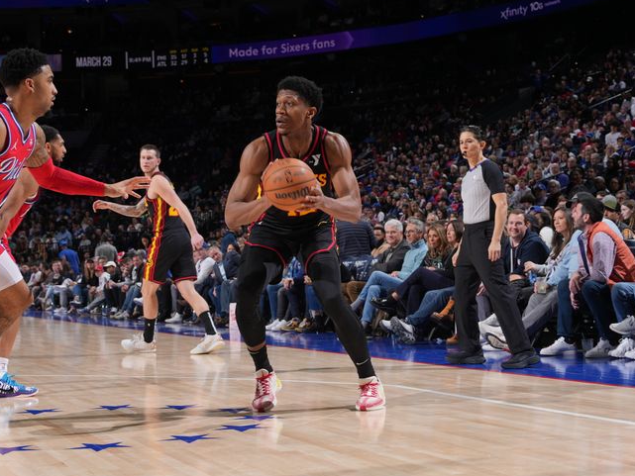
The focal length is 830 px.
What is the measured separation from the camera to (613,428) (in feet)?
13.1

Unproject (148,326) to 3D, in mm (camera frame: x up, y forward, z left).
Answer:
(-903, 8534, 1735)

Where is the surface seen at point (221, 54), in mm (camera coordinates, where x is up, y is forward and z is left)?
(6582, 29886, 3451)

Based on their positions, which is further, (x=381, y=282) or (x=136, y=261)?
(x=136, y=261)

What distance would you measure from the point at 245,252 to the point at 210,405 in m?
0.92

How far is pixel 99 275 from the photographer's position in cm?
1710

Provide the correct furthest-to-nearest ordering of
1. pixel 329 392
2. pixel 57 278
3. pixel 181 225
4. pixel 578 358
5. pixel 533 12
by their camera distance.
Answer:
1. pixel 533 12
2. pixel 57 278
3. pixel 181 225
4. pixel 578 358
5. pixel 329 392

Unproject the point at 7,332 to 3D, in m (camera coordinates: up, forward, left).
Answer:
(-0.64, 5.65, 2.10)

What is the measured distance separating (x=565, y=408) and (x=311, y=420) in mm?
1432

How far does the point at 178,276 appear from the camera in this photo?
848 cm

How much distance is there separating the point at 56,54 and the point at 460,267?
27769 millimetres

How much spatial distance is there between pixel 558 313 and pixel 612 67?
559 inches

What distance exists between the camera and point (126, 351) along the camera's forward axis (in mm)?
8432

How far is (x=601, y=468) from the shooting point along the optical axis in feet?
10.4

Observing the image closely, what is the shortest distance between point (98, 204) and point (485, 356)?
3.69m

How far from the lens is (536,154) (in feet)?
53.1

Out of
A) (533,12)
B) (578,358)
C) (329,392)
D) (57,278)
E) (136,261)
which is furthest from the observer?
(533,12)

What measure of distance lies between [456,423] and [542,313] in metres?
3.69

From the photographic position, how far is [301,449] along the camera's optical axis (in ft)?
11.7

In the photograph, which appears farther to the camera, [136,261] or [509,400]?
[136,261]

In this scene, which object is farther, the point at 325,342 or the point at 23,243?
the point at 23,243

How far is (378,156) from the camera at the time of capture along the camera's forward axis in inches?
939

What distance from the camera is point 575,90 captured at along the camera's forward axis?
20046mm
